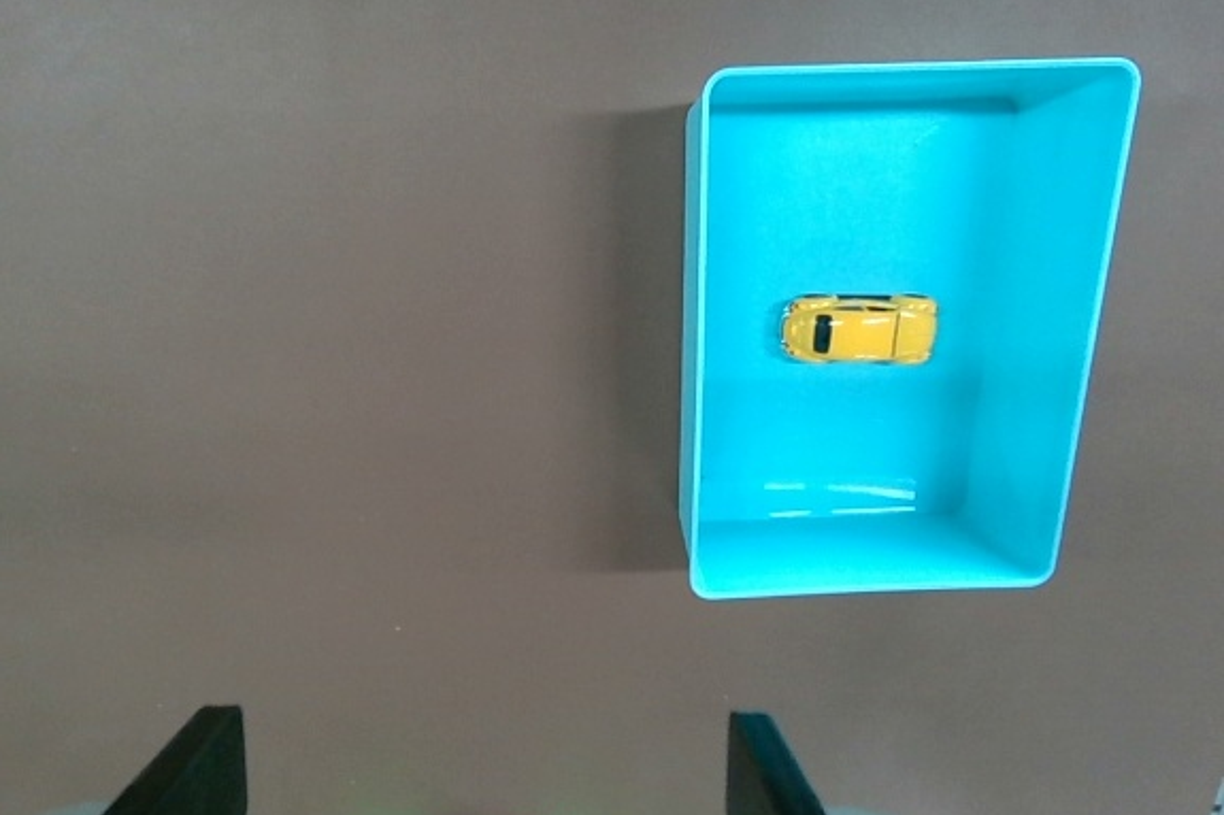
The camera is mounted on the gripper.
Bucketing x into two bins where bin 0 is the right half, which does the yellow beetle car fall in, column 0 or column 1? column 0
Should the operator aim the camera further right or left to frame the turquoise bin at (x=961, y=184) in the middle? right
